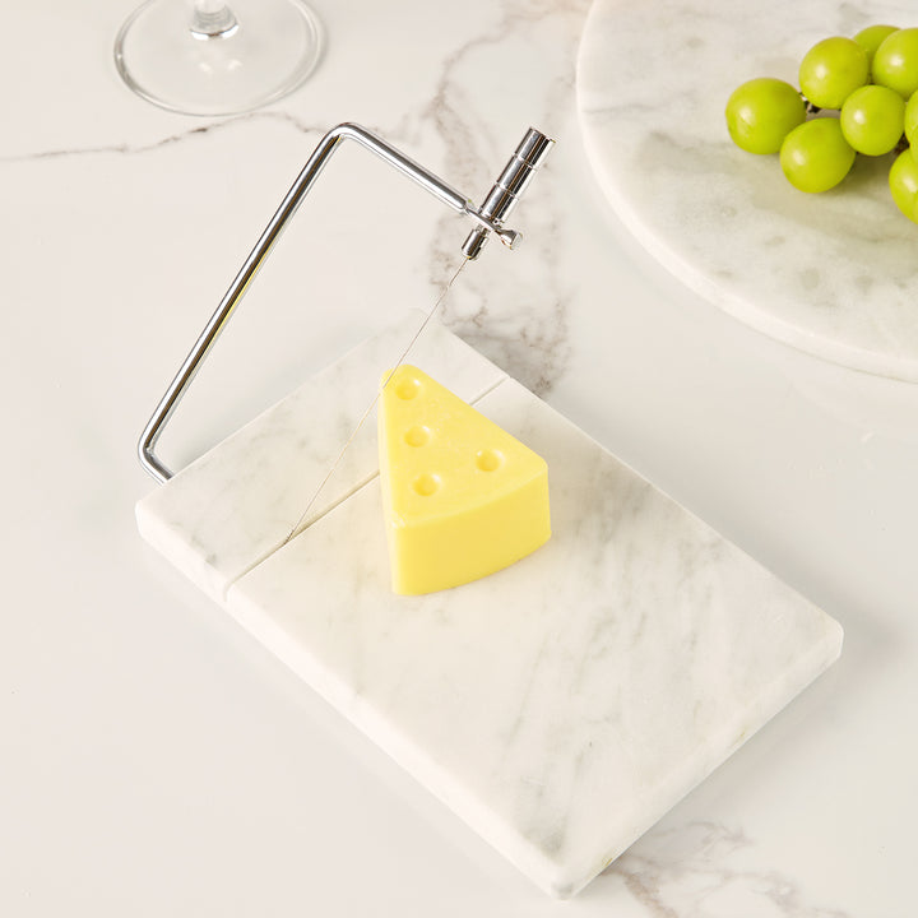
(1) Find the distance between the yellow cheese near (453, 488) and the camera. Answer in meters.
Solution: 0.553 m
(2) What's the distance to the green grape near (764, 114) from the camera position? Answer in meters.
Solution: 0.663 m
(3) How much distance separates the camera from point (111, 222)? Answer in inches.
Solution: 27.3 in
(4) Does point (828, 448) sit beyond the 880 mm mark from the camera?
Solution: no
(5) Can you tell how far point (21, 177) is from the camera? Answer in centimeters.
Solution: 70.8 cm
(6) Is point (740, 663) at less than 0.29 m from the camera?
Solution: no
